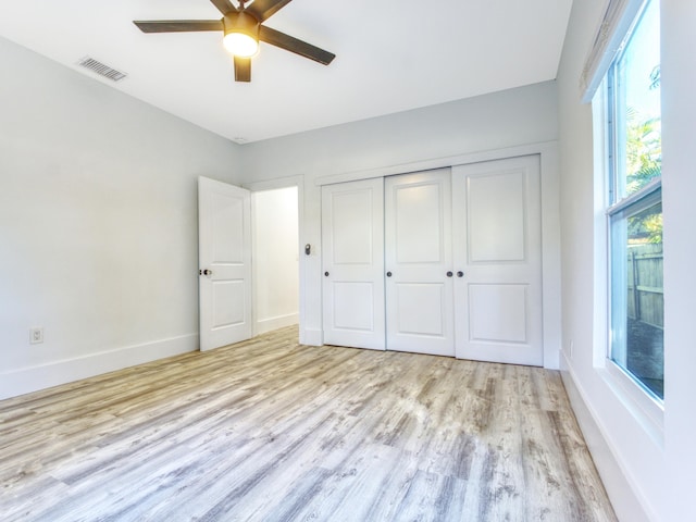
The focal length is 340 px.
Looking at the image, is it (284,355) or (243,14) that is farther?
(284,355)

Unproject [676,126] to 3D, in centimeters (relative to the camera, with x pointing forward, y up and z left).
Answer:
(82, 33, -80)

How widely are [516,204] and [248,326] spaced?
11.3ft

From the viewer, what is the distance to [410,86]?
10.4 feet

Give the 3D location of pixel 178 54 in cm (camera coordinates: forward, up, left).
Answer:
(267, 162, 133)

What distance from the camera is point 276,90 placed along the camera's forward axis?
127 inches

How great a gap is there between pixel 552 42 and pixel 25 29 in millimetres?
3854

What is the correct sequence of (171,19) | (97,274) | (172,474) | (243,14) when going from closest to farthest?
(172,474)
(243,14)
(171,19)
(97,274)

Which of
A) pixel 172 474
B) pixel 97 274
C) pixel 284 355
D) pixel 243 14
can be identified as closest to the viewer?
pixel 172 474

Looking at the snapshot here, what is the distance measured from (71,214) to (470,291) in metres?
3.65

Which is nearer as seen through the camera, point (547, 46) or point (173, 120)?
point (547, 46)

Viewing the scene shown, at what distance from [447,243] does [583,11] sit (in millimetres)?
2024

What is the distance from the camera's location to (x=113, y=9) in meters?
2.21

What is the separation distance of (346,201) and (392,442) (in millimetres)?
2763

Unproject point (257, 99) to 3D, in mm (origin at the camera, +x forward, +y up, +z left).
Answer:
(3391, 1619, 910)

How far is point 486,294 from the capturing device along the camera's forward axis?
3297 millimetres

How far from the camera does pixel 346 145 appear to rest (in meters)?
3.96

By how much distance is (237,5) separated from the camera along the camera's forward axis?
217 cm

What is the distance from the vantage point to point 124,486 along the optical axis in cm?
143

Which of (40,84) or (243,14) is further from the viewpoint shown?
(40,84)

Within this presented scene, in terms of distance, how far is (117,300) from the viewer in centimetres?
317

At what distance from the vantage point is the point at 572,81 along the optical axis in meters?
2.22

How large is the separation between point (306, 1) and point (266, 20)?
276 millimetres
